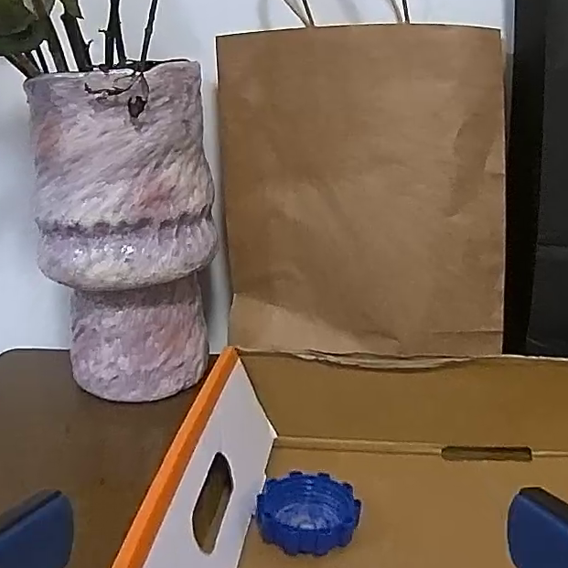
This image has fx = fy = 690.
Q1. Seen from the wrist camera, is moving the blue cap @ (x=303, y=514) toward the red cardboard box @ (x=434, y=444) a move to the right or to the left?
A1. right

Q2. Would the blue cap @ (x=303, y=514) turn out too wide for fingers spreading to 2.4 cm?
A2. yes

